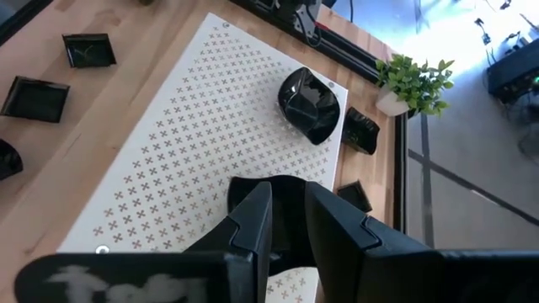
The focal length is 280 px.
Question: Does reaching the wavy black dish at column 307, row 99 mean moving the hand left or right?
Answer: Right

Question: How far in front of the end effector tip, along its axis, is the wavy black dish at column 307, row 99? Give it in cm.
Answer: Around 24.7cm

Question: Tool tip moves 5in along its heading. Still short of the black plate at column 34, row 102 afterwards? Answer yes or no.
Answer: Yes

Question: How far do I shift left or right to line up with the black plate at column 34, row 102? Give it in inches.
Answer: 13.0in to the left

